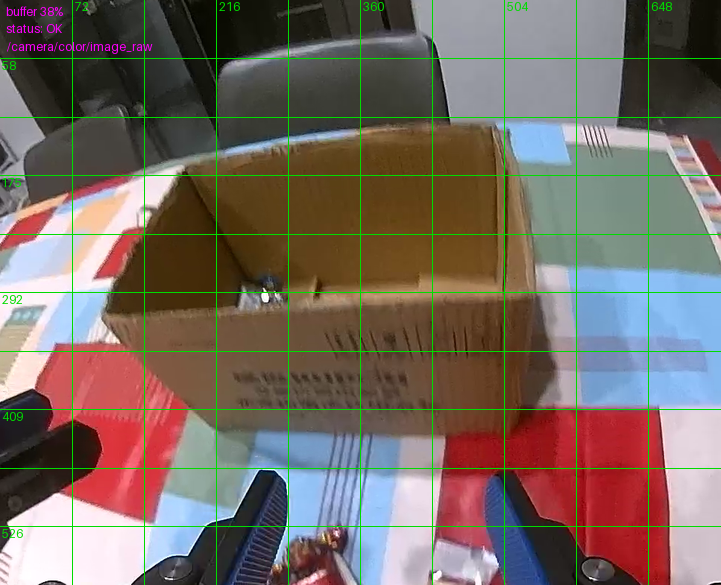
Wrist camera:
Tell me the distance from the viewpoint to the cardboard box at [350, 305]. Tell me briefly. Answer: About 19.5 centimetres.
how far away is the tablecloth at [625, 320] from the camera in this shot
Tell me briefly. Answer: 32.7 centimetres.
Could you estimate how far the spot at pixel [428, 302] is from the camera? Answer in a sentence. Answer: It's roughly 18.7 centimetres from the lens.
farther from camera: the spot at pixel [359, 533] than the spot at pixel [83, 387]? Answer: No.
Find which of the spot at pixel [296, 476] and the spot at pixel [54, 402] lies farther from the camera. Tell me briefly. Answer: The spot at pixel [54, 402], by depth.
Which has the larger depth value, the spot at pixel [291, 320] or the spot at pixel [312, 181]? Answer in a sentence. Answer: The spot at pixel [312, 181] is deeper.
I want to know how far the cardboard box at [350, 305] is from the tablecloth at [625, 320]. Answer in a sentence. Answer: It comes to 25.5 centimetres.
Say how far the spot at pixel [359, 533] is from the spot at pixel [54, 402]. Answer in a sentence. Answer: The distance is about 37.0 centimetres.
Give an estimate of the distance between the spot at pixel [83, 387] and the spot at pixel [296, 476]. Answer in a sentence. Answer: My estimate is 27.6 centimetres.
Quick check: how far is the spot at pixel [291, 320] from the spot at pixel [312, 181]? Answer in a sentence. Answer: My estimate is 14.9 centimetres.
